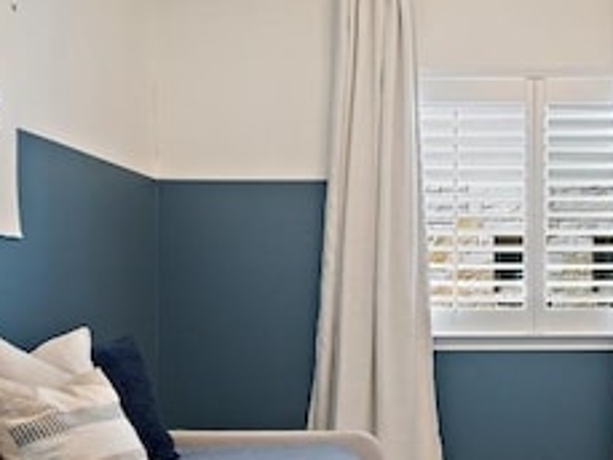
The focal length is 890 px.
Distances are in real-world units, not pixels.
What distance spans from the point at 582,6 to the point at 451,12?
57 centimetres

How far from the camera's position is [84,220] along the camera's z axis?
347 cm

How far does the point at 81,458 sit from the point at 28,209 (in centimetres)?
109

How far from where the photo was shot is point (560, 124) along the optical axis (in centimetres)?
383

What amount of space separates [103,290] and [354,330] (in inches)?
38.3

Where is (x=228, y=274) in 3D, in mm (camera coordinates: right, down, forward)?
(-317, 202, 4068)

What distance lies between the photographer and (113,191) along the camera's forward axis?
373cm

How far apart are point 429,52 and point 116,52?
126 cm

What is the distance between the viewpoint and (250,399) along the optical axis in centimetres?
400

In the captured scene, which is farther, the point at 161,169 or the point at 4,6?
the point at 161,169

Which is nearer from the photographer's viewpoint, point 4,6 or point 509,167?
point 4,6

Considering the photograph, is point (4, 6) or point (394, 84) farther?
point (394, 84)

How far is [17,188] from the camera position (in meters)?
3.01

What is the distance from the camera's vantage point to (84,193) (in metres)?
3.48

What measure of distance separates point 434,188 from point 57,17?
5.15 ft

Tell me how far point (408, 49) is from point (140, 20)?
113 cm

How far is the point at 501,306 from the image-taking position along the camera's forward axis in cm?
382

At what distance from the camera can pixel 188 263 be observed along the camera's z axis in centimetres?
411

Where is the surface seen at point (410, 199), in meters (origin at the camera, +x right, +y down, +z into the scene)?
(0.45, -0.13, 3.76)

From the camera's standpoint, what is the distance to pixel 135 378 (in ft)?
10.1

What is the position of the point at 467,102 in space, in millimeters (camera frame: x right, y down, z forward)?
(710, -556, 3913)
